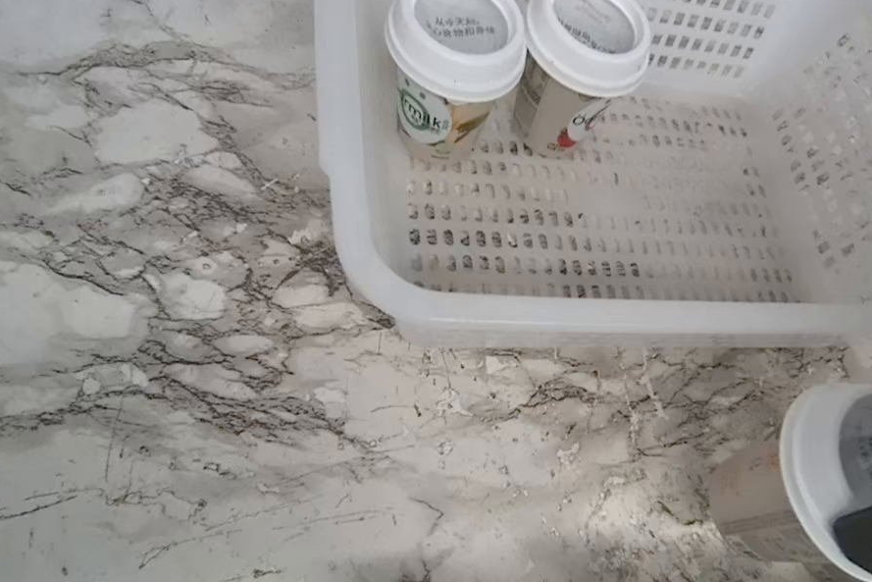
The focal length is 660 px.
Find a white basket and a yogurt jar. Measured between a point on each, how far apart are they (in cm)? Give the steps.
White basket: pixel (710, 230), depth ≈ 43.1 cm
Yogurt jar: pixel (455, 22), depth ≈ 33.9 cm
Difference across the image ≈ 18.2 cm
Depth difference = 43.1 - 33.9 = 9.2 cm
Total distance = √(difference across the image² + depth difference²) = √(18.2² + 9.2²) = 20.4 cm
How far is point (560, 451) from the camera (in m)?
0.35
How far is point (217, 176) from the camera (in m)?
0.35
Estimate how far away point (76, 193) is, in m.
0.33
